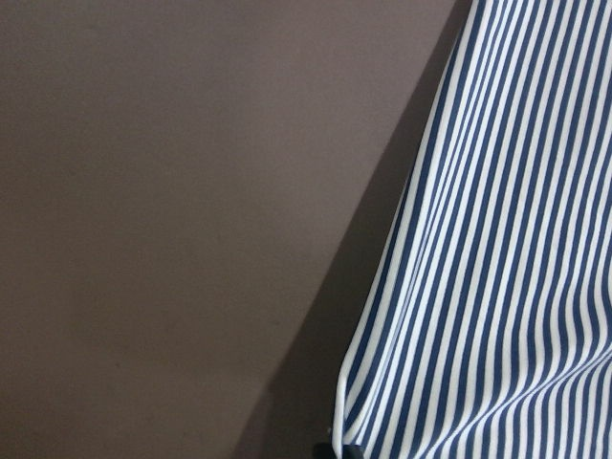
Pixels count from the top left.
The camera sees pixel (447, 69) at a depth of 20.3 centimeters.
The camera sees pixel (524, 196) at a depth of 20.2 centimeters.
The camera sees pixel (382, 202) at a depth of 19.8 centimeters.
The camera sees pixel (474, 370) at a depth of 19.1 centimeters.
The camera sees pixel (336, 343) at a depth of 19.3 centimeters.
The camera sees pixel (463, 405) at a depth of 18.7 centimeters.
